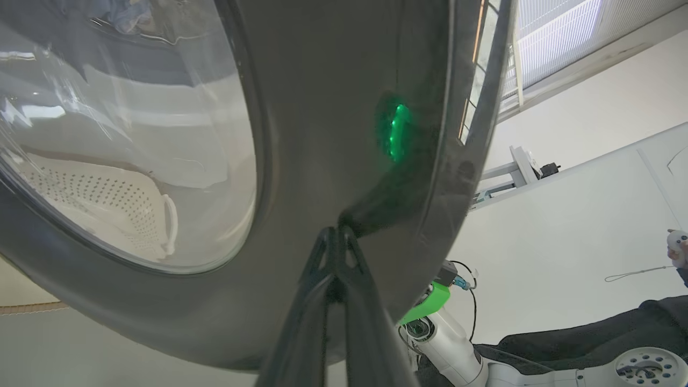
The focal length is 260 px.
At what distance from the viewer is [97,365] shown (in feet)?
1.336

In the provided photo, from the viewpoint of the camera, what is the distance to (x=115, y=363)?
427mm

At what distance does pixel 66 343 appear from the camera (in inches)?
15.33

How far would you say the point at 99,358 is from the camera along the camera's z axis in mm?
414
